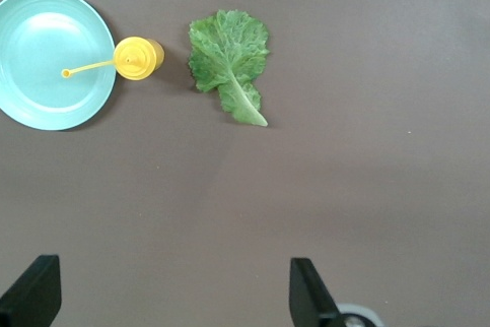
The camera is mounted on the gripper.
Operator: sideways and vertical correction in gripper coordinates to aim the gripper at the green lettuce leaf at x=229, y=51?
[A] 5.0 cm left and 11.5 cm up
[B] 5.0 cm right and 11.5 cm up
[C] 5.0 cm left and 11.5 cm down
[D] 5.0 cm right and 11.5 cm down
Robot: B
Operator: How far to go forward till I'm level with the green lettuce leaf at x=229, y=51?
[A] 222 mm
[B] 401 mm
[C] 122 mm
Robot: B
